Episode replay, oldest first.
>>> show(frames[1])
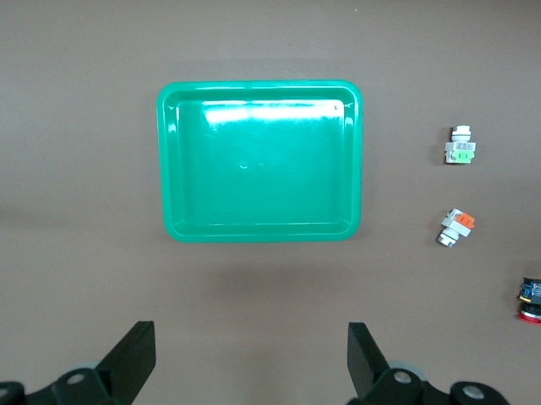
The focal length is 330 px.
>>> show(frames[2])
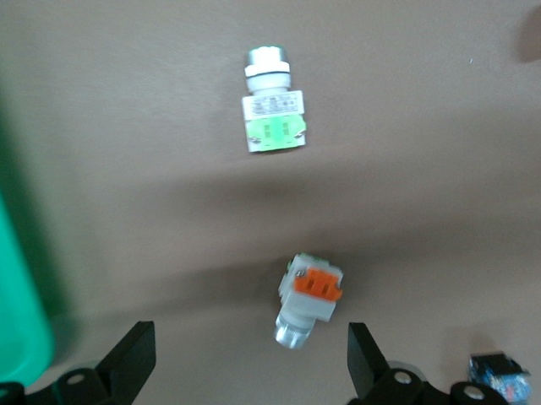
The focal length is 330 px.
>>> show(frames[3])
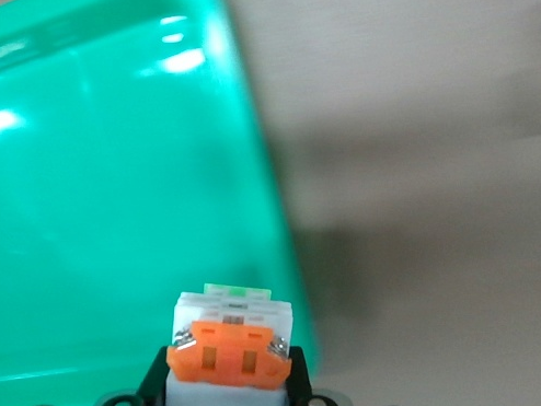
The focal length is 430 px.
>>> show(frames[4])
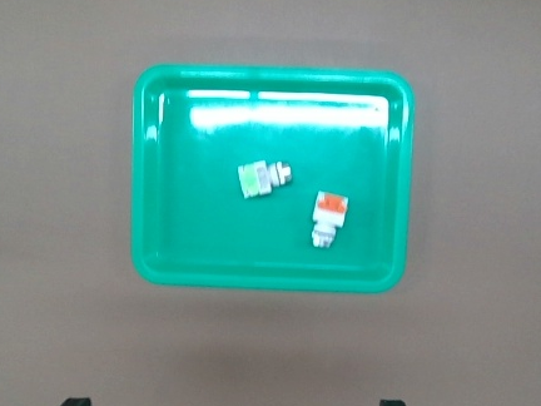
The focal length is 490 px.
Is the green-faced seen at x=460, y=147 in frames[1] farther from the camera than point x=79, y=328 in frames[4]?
no
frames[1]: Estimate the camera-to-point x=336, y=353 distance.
618 millimetres
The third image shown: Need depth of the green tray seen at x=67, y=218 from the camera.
280 millimetres
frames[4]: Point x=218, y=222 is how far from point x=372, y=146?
213 millimetres
